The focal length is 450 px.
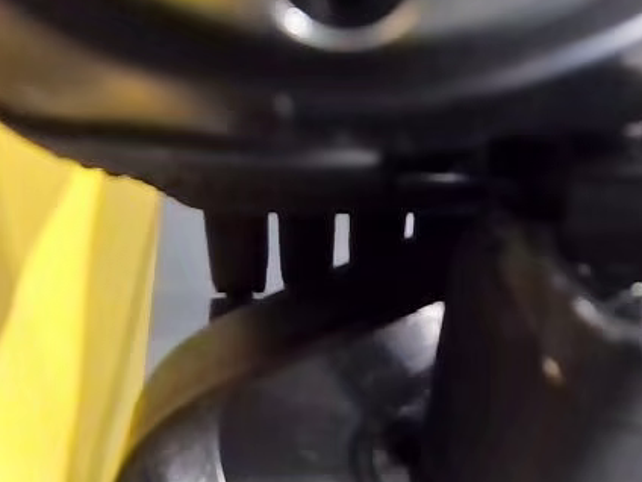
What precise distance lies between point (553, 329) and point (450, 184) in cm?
2.3

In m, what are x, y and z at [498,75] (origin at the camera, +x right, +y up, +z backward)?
(0.018, 0.016, -0.047)

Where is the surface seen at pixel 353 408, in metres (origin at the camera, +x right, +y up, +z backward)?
(0.007, -0.036, -0.094)

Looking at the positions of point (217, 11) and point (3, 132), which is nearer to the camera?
point (217, 11)

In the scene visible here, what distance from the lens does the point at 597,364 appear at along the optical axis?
0.141 feet

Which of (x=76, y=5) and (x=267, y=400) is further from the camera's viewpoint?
(x=267, y=400)

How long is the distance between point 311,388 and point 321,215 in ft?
0.141

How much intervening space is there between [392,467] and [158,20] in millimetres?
93

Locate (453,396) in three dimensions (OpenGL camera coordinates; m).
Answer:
(0.019, -0.023, -0.063)

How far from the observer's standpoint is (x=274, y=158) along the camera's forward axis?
0.183 feet

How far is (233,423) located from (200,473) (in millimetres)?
12

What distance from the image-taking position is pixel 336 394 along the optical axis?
0.093m

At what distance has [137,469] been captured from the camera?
7.1cm

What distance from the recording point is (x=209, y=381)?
0.073 meters

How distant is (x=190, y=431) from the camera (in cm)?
8.2

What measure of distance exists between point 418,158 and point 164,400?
0.055 meters

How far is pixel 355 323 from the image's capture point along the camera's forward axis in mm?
74

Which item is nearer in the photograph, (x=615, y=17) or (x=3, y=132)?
(x=615, y=17)

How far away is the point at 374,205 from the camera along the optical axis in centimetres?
6.9

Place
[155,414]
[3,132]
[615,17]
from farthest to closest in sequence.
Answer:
1. [3,132]
2. [155,414]
3. [615,17]

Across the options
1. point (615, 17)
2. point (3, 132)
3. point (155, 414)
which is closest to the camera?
point (615, 17)

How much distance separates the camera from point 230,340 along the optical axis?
7.8 centimetres

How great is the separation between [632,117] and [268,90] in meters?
0.040
